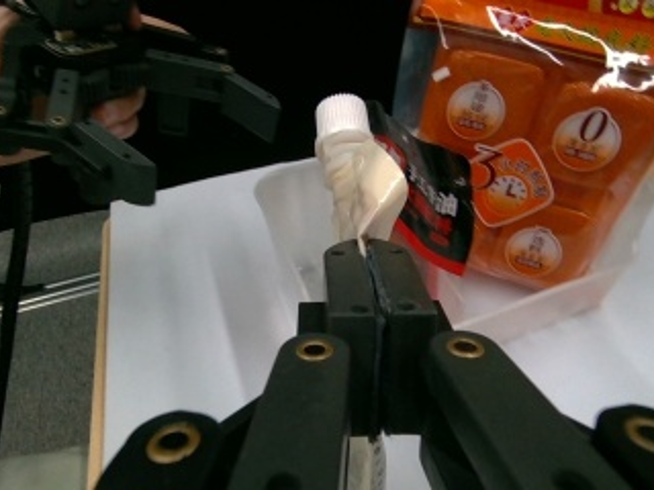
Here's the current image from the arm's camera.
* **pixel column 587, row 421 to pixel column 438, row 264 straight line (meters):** 0.13
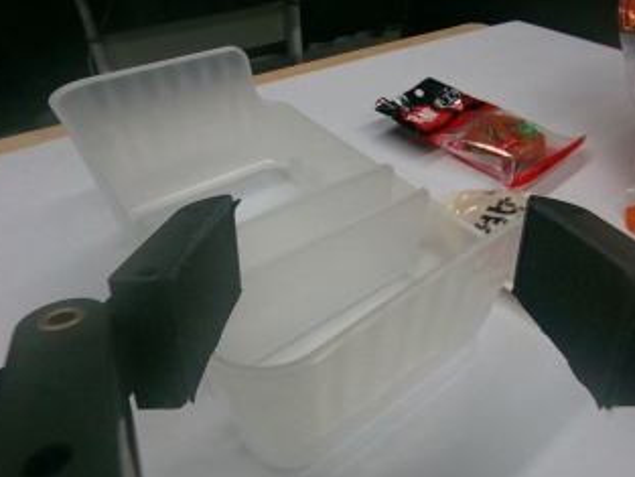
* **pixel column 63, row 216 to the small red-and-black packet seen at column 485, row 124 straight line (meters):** 0.33
